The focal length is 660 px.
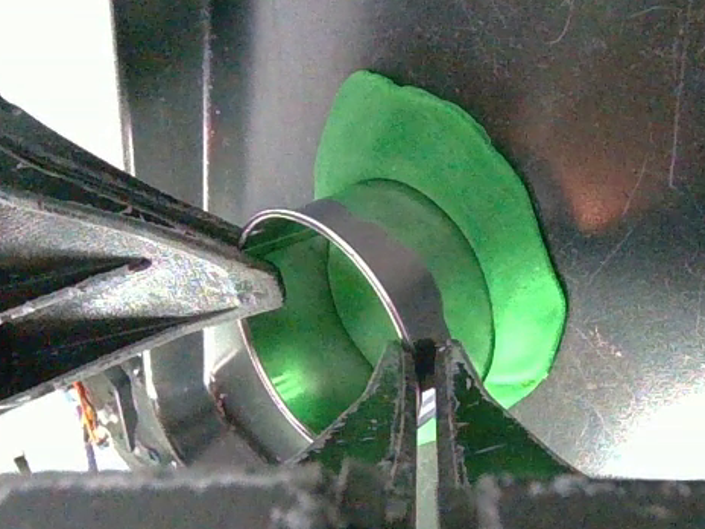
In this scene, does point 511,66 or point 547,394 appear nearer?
point 511,66

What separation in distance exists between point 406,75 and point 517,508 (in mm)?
126

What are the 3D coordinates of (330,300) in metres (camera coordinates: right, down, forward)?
(-0.006, 0.011, 0.199)

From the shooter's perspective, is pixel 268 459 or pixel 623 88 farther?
pixel 268 459

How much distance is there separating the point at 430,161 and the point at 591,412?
67mm

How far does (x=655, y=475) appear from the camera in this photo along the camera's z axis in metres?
0.14

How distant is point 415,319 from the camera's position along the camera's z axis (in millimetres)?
139

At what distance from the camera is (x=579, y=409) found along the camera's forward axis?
0.470 feet

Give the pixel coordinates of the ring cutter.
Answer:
[377, 254]

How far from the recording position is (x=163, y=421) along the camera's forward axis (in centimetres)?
34.5

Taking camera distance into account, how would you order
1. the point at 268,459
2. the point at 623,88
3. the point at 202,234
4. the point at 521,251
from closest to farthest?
the point at 623,88 < the point at 521,251 < the point at 202,234 < the point at 268,459

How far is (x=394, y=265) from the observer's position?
14.3cm

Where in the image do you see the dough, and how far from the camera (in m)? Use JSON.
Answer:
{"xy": [461, 175], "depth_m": 0.143}

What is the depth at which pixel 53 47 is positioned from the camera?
0.29m

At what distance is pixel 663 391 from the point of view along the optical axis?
0.12 meters

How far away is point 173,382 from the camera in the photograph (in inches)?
12.70

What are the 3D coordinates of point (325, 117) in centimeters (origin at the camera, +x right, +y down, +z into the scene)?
(-0.6, -3.8, 17.2)

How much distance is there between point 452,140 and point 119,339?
10.1cm
